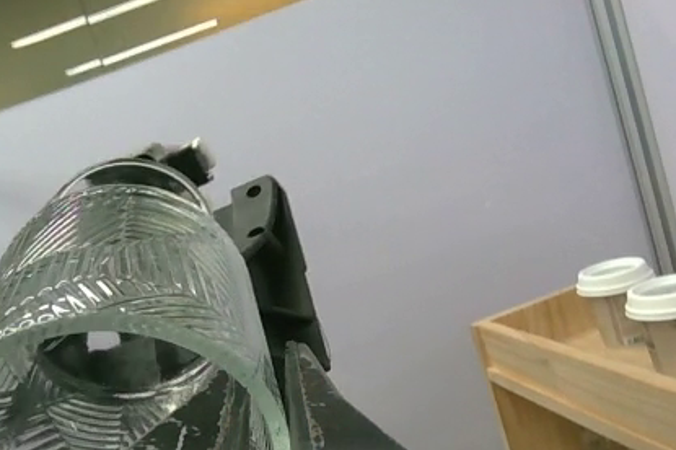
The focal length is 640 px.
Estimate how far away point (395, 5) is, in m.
0.87
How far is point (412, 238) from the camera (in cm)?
90.8
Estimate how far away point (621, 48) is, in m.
0.84
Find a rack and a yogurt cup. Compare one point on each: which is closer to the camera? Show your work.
Rack: pixel (562, 388), depth ≈ 56.7 cm
Yogurt cup: pixel (603, 282), depth ≈ 63.5 cm
Comparison: 56.7 < 63.5
Closer to the camera: rack
